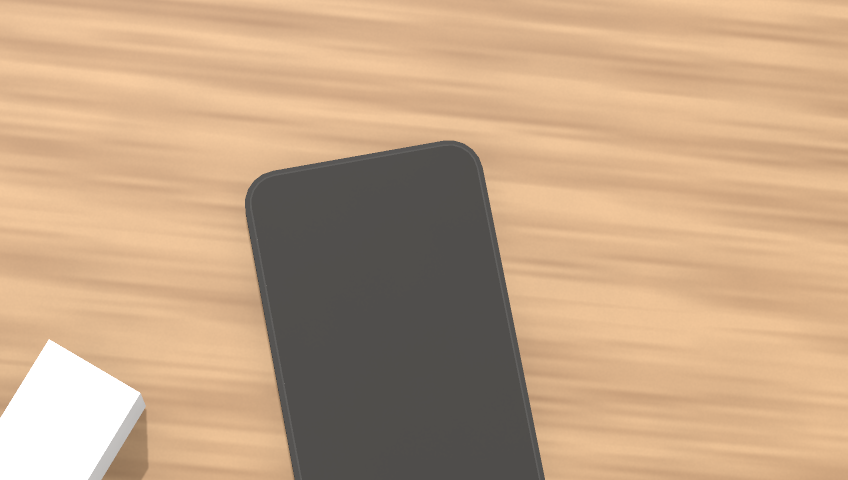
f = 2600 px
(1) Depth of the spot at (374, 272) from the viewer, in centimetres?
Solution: 78.4 centimeters
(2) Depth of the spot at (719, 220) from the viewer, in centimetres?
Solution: 80.1 centimeters
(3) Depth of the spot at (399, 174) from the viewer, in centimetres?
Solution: 79.0 centimeters
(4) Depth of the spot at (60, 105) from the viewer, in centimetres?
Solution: 79.6 centimeters
